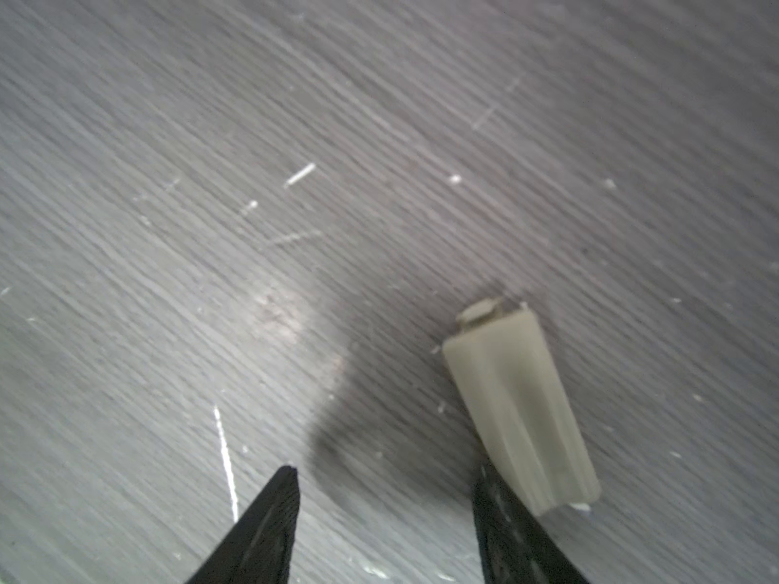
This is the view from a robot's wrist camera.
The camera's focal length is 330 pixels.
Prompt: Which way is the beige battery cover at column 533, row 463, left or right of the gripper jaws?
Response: Right.

